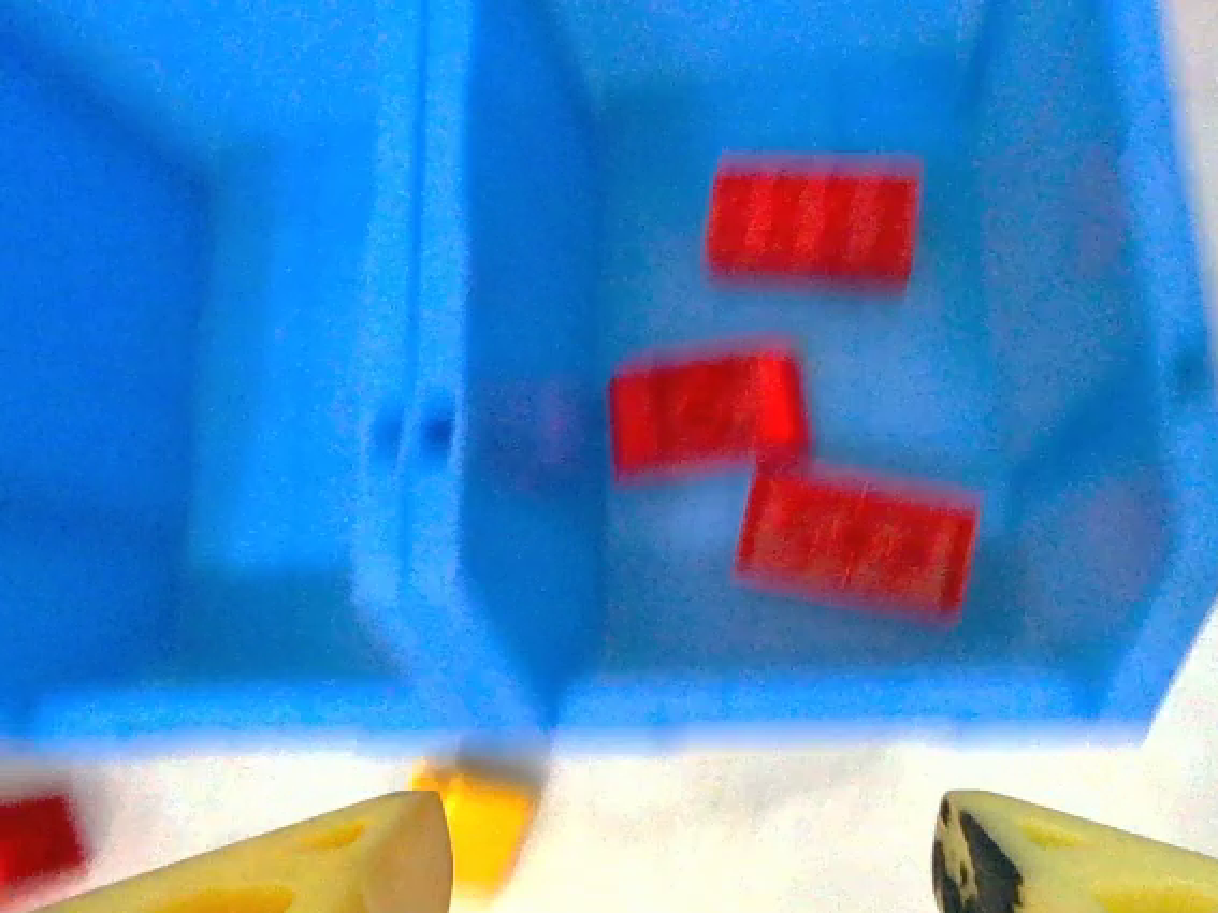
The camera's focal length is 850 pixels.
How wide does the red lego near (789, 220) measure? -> 3.5 cm
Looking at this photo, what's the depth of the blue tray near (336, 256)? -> The camera is 30.6 cm from the blue tray near (336, 256).
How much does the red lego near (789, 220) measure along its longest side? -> Roughly 6.3 cm.
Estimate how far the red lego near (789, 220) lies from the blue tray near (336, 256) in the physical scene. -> My estimate is 16.5 cm.
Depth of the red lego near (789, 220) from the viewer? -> I'd estimate 26.1 cm.
